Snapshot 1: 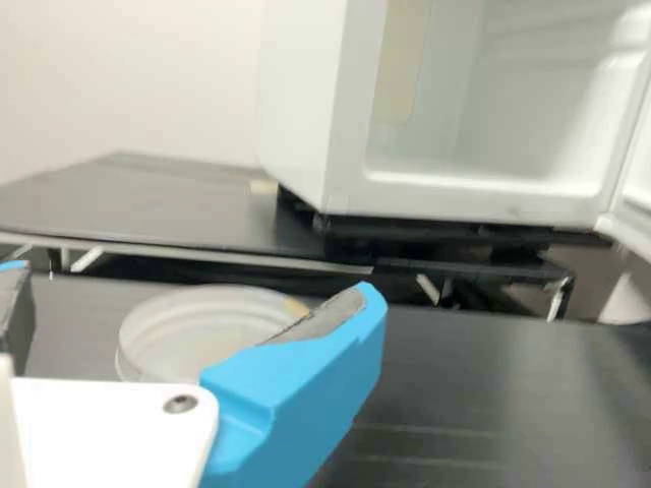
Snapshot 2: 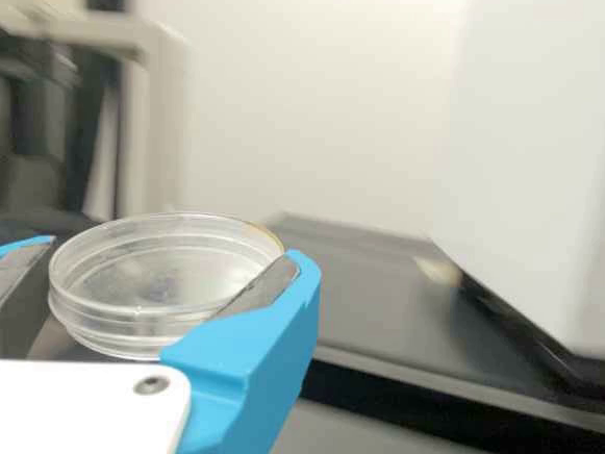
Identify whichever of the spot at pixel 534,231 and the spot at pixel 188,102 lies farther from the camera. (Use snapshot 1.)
the spot at pixel 188,102
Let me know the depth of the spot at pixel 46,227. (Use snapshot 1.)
40.2cm
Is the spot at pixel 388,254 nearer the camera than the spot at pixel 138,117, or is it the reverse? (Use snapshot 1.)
the spot at pixel 388,254
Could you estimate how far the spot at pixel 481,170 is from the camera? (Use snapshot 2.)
53.2cm
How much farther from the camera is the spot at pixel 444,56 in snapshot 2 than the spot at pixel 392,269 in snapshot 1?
55.8cm
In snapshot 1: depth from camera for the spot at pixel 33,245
39.6cm
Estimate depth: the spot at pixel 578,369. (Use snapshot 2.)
34.6cm
